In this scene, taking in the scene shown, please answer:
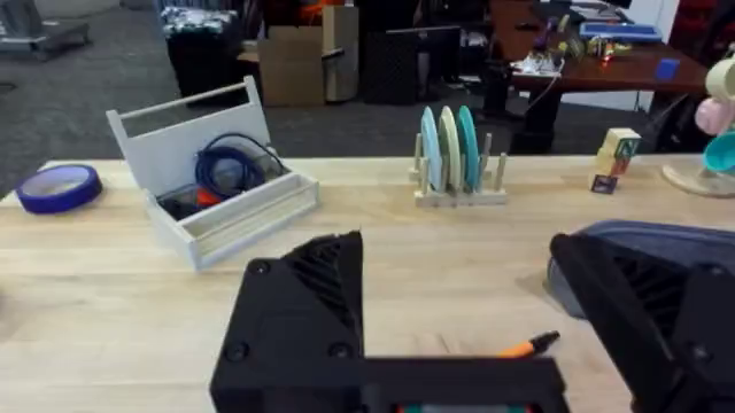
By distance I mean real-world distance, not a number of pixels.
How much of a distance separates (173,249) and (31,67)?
4906 millimetres

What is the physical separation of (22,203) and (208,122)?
285 millimetres

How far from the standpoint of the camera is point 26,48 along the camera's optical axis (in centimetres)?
428.4

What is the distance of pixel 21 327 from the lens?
40.8 cm

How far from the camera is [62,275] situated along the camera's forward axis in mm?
467

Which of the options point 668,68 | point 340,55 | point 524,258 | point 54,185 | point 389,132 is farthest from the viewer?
point 340,55

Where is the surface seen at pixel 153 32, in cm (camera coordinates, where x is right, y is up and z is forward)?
(-264.5, 223.4, 523.9)

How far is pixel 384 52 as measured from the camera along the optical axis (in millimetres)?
3083

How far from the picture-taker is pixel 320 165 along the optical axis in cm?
67.2

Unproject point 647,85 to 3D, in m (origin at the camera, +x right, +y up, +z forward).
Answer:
(0.895, 0.397, 1.322)

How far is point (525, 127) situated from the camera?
1.56 meters

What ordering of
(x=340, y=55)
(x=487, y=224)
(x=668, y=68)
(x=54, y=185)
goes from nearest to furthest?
(x=487, y=224)
(x=54, y=185)
(x=668, y=68)
(x=340, y=55)

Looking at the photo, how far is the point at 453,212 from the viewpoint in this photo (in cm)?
56.6

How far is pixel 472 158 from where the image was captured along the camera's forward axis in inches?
20.95

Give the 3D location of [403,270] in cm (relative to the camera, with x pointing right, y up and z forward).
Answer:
(4.5, -6.8, 47.5)

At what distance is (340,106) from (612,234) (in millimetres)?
3005

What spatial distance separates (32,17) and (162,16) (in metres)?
2.38

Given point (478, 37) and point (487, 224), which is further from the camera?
point (478, 37)

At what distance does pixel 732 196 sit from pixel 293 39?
289.4 cm

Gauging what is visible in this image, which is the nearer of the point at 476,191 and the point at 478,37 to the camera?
the point at 476,191

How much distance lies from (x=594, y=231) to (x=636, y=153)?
2.64m

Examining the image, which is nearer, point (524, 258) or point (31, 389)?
point (31, 389)

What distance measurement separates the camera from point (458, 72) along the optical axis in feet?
11.37
